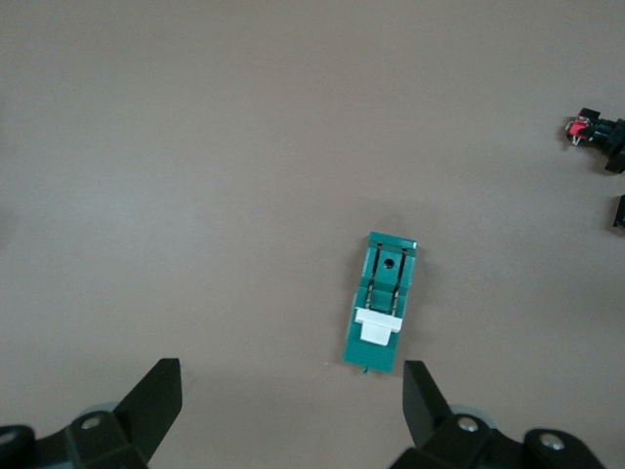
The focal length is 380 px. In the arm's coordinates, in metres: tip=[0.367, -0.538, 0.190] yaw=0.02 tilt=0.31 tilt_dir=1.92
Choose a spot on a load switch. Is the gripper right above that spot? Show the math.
Load switch: at (382, 302)
Where the gripper would land: (328, 347)
Gap right in the picture ≈ 0.051 m
Gap up in the picture ≈ 0.039 m
Picture right, in the arm's axes = (cos(yaw), sin(yaw)) = (cos(0.02), sin(0.02)) = (1.000, 0.020)
Picture up, in the arm's axes = (-sin(yaw), cos(yaw)) = (-0.020, 1.000)
Move = gap right * picture right + gap up * picture up = 0.051 * (1.000, 0.020) + 0.039 * (-0.020, 1.000) = (0.050, 0.040) m
New position = tip + move = (0.367, -0.538) + (0.050, 0.040) = (0.417, -0.498) m
Distance to move = sqrt(0.050^2 + 0.040^2) = 0.064 m
Lined up (within 0.02 m)? 0.064 >= 0.02, so no
